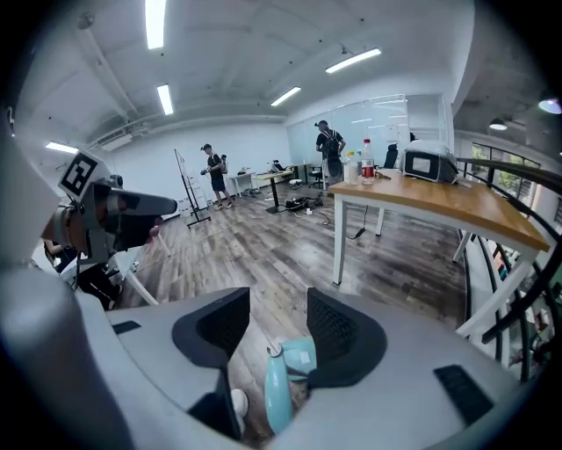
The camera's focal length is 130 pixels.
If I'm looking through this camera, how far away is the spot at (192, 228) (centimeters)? Estimated at 270.1 cm.
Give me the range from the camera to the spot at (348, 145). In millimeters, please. The camera is 3325 mm from the spot at (348, 145).
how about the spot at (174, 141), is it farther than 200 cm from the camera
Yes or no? Yes.
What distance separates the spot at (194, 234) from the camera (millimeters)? Close to 2373 mm.
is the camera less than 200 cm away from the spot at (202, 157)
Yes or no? No.
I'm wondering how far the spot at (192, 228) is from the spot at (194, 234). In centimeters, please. Approximately 44.8 cm.
